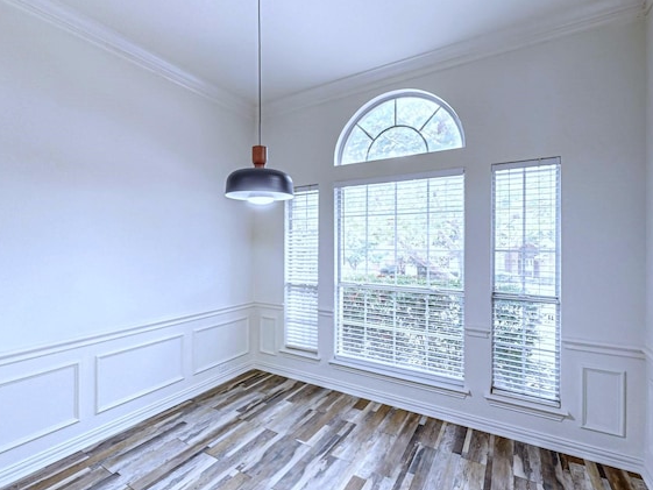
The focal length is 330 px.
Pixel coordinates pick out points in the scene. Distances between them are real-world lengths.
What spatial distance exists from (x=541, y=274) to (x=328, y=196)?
1993 mm

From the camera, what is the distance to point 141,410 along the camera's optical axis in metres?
2.81

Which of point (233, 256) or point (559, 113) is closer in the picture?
point (559, 113)

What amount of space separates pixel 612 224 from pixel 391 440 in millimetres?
2204

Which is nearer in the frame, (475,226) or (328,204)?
(475,226)

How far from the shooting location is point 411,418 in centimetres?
285

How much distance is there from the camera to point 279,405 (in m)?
3.07

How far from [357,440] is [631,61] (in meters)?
3.27

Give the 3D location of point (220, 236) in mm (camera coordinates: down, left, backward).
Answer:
(-87, 1135, -3531)

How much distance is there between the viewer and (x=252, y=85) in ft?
11.1

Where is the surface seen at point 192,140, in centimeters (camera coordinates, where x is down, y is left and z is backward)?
(-103, 131, -323)

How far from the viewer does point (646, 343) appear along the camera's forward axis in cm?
210

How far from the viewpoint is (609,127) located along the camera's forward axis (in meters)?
2.22

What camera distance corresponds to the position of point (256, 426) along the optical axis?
8.90 feet

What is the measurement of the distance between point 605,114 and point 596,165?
1.15ft

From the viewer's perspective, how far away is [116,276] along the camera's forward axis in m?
2.64

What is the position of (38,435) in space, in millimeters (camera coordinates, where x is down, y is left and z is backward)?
(1261, 1901, -2196)

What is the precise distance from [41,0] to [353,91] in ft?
7.88

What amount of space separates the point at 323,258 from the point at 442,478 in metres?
2.07

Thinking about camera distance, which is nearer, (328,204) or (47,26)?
(47,26)

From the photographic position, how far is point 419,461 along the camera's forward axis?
2.28 meters
